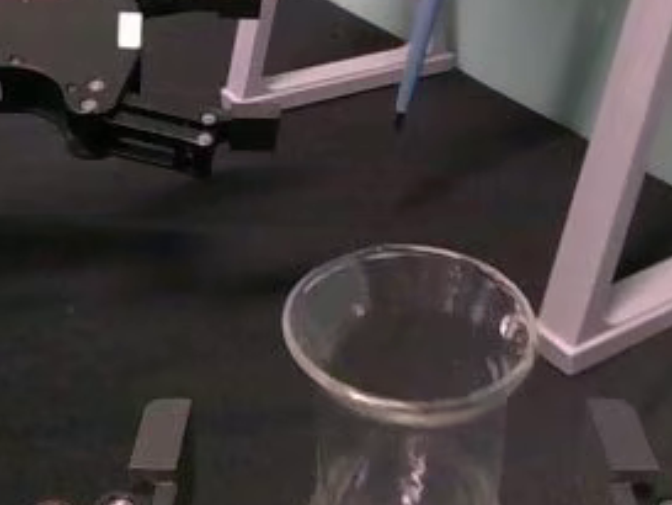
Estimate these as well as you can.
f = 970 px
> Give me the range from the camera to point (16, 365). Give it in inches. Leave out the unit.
15.5
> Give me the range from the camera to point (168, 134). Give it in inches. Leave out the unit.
13.6
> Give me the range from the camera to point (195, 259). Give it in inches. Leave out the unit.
18.0
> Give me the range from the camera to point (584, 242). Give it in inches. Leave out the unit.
14.8
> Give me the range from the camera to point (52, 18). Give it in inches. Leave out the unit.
14.2
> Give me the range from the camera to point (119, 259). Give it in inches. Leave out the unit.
18.0
